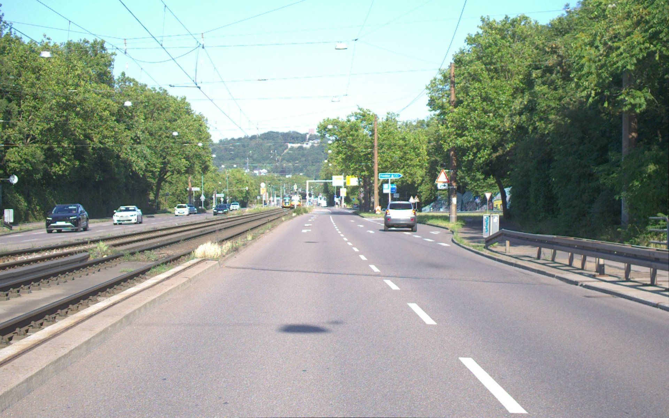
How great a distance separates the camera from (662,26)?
94.6 feet

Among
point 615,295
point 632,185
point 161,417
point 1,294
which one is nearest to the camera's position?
point 161,417

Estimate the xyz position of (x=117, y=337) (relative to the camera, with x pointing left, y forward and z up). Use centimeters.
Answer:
(218, 1218, -134)

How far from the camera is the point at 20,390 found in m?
8.36

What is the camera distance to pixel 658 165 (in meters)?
34.2

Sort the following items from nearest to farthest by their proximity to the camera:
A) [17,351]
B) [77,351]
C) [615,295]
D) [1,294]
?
[77,351] → [17,351] → [1,294] → [615,295]

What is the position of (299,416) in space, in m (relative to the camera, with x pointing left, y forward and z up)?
(0.23, 8.23, -1.45)

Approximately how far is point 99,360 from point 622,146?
3135cm

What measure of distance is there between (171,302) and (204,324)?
107 inches

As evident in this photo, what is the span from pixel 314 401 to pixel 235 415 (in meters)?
0.88

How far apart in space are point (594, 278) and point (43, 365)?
15553 millimetres

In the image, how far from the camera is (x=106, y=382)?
949 cm

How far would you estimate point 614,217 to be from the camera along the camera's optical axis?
39196 mm

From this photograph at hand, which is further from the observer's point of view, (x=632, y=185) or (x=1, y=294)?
(x=632, y=185)

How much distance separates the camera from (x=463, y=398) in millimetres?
9110

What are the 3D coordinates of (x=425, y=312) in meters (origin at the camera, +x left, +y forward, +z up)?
(-1.26, 16.07, -1.45)

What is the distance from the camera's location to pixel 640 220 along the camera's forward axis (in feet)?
115

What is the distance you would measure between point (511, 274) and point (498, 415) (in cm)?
1775

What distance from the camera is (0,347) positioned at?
11.5 m

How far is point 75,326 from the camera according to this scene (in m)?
12.4

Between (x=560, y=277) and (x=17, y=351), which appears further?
(x=560, y=277)

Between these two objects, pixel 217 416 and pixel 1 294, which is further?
pixel 1 294

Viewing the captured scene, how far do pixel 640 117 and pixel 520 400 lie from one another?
28943 mm
